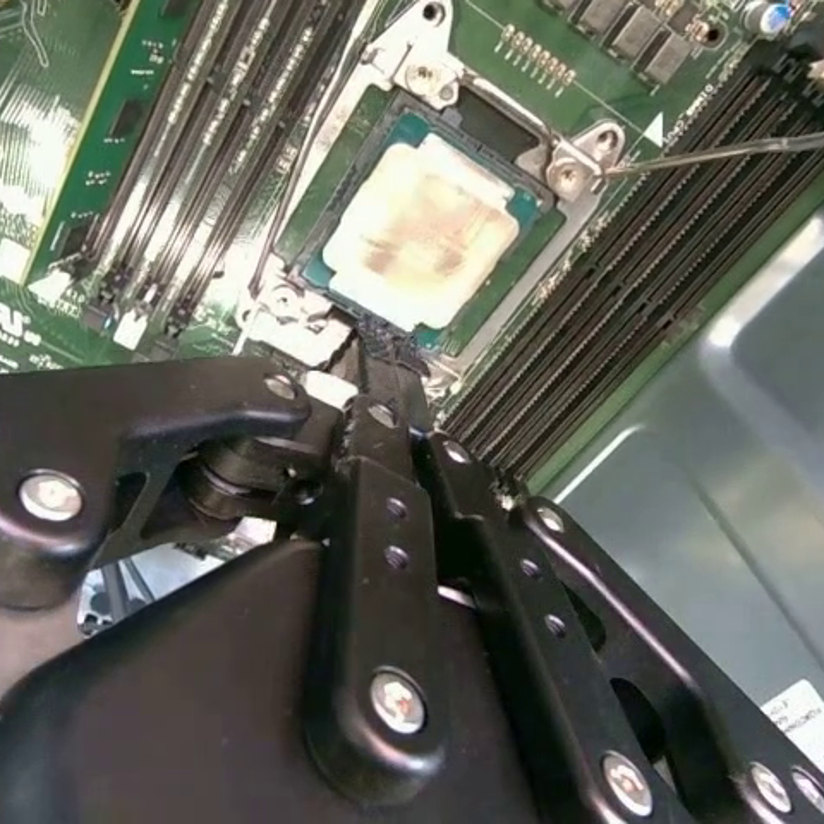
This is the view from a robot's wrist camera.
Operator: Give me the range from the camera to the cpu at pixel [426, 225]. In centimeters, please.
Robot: approximately 18.3 cm
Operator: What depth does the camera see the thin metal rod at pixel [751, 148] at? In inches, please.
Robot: approximately 6.6 in
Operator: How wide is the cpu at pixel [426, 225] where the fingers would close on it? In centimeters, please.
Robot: approximately 4.3 cm
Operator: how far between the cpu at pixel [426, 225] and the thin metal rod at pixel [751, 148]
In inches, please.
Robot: approximately 3.2 in
